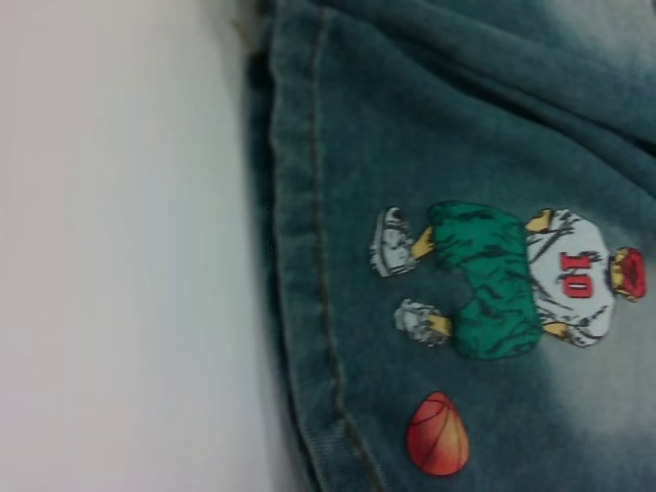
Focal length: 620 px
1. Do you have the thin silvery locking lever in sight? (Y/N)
N
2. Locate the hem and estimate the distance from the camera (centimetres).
<302, 256>, 18.7 cm
